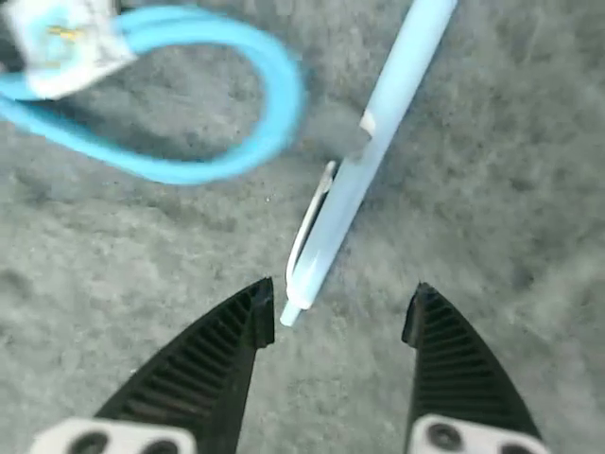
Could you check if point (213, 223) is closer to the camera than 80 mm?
nope
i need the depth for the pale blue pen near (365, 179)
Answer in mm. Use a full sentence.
The distance between the lens and the pale blue pen near (365, 179) is 138 mm.
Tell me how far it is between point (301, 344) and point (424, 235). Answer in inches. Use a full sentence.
The Euclidean distance from point (301, 344) to point (424, 235) measures 2.4 in.
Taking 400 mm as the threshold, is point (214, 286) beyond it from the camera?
nope
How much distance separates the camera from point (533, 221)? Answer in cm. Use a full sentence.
The z-distance from the camera to point (533, 221) is 14.1 cm.
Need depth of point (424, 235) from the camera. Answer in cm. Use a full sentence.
The range from the camera to point (424, 235) is 14.4 cm.
